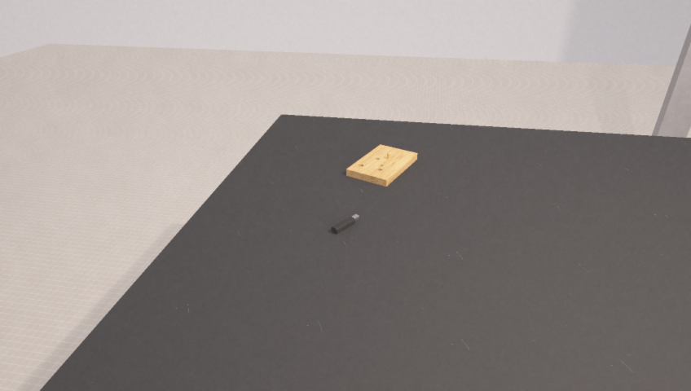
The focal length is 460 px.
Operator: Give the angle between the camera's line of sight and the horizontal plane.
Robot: roughly 30 deg
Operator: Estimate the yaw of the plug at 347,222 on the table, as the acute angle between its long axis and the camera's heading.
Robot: roughly 44 deg
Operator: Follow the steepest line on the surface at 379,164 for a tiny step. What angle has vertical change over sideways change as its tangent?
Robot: roughly 1 deg
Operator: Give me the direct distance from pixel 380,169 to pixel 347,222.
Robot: roughly 0.19 metres
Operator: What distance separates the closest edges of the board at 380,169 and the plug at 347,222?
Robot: roughly 0.12 metres
